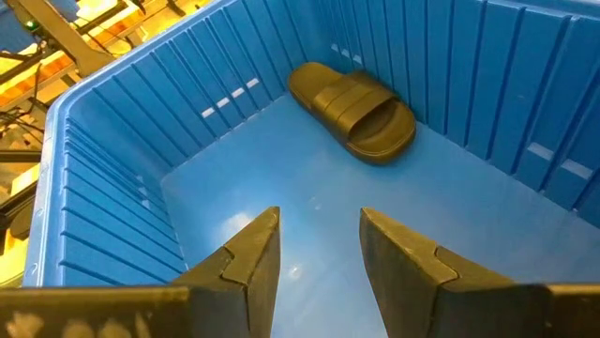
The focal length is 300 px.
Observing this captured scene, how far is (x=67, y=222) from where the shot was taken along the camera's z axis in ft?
0.837

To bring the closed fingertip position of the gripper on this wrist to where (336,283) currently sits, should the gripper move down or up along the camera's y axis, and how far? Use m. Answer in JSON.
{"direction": "down", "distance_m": 0.108}

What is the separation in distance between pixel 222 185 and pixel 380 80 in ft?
0.939

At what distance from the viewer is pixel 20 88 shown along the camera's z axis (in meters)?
1.343

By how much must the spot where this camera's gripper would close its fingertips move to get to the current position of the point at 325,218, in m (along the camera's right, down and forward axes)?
(0.023, 0.046, 0.277)

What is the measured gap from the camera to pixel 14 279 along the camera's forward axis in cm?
49.2

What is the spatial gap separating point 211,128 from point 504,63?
0.427m

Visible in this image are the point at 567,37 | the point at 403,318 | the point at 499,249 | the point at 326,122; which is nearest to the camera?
the point at 403,318

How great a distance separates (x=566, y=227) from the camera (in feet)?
0.951

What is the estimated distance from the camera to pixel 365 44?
42.9cm

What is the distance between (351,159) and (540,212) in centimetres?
22.0

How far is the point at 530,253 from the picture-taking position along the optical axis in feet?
0.949

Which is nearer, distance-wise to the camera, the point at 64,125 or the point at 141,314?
the point at 141,314

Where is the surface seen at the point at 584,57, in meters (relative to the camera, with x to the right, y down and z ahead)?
(0.200, -0.076, 0.211)

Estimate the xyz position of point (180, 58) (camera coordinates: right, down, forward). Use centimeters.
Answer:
(-17.6, -16.0, 45.0)

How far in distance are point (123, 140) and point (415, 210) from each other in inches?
16.78

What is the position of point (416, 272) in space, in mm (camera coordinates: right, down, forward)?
(27, 24, 69)

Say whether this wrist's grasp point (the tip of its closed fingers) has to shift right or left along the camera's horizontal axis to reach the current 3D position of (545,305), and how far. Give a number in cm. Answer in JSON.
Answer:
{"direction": "right", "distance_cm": 2.1}

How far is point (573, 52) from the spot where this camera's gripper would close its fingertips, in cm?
23.5

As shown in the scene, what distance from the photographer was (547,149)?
279 millimetres

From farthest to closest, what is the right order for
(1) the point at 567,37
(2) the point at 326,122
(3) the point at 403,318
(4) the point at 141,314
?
(2) the point at 326,122, (1) the point at 567,37, (3) the point at 403,318, (4) the point at 141,314

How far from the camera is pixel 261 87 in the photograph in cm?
53.5

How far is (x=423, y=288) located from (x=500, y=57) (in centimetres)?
27.3

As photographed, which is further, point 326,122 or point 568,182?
point 326,122

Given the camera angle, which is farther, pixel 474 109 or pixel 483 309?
pixel 474 109

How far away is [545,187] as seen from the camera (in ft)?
1.003

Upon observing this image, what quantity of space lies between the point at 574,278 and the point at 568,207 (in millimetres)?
68
